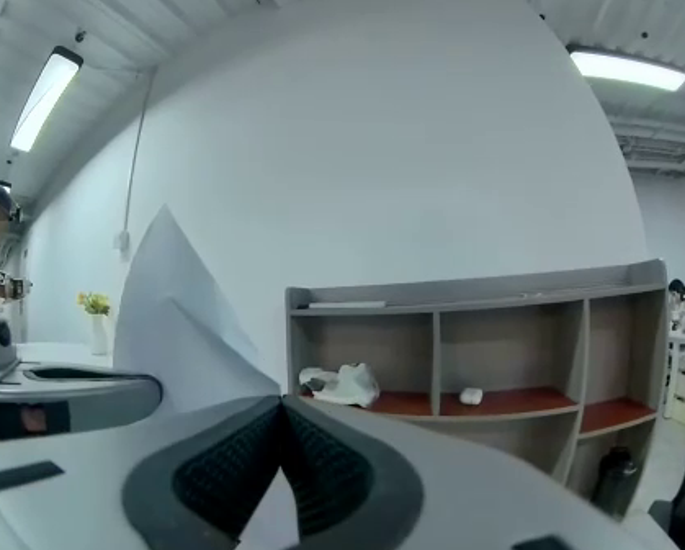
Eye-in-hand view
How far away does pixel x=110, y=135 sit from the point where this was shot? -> 1.123 meters.
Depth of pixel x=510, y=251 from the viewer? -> 0.563 meters.
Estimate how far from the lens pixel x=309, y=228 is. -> 0.694 meters.
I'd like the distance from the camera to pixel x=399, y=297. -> 0.607 meters.
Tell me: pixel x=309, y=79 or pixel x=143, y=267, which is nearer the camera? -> Pixel x=143, y=267.
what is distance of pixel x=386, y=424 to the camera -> 0.084 meters.
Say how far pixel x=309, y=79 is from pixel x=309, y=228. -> 0.559 meters.
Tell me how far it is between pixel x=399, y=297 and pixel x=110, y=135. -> 2.093 meters.
